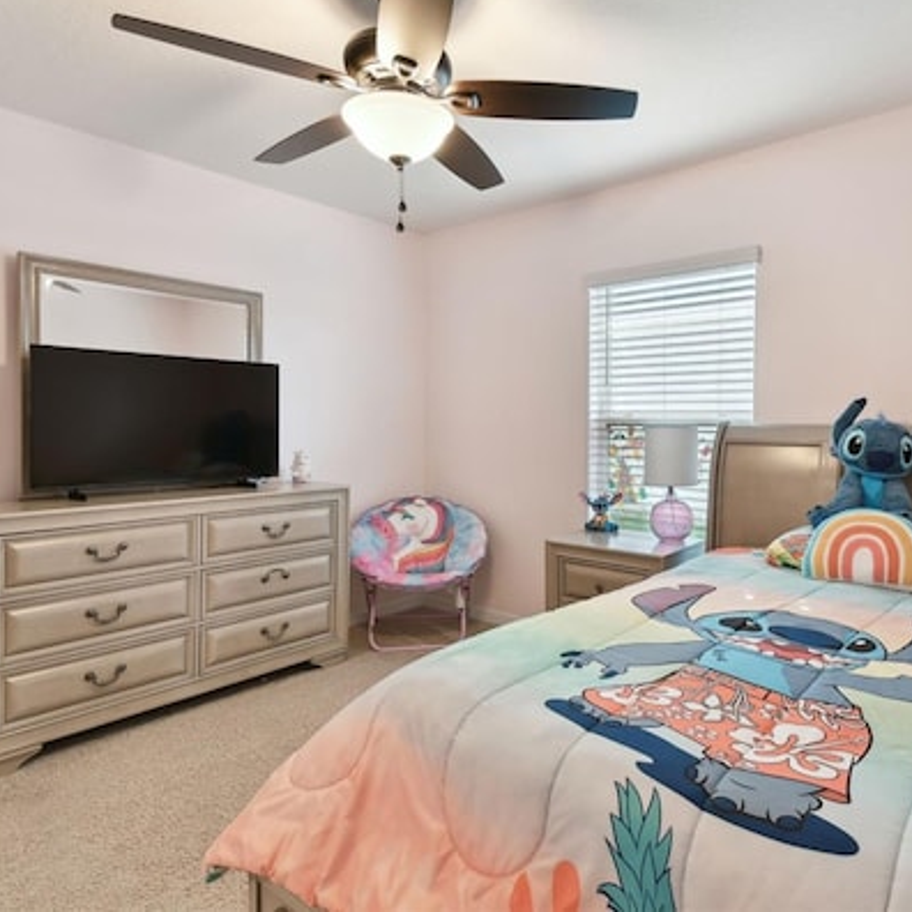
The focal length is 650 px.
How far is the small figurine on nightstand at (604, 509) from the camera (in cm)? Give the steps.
Opposite edges: (602, 494), (602, 533)
Actual span ≈ 20.3 cm
Apparent span = 533 - 494 = 39 px
Depth = focal length · actual span / apparent span = 650 · 20.3 / 39 = 338.3 cm
